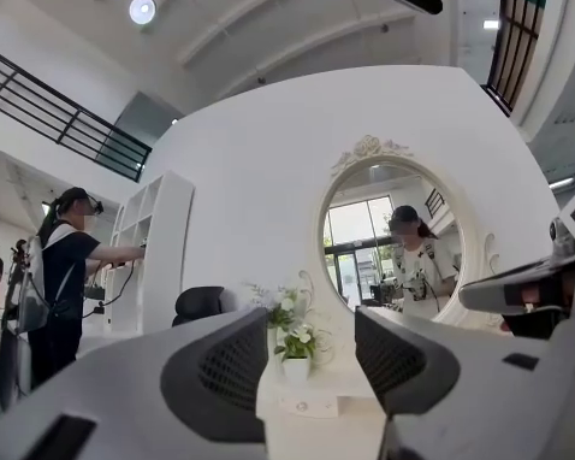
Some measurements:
Give me the range from the camera to the spot at pixel (241,112). (Unit: centimeters)

It's 125.2 centimeters away.

Give me the range from the camera to the spot at pixel (249,76). (Unit: centimeters)

It's 360.2 centimeters away.

Give me the range from the camera to the spot at pixel (434,134). (Unit: centimeters)

It's 48.9 centimeters away.

Give me the range from the camera to the spot at pixel (430,133). (Unit: centimeters)

It's 49.9 centimeters away.

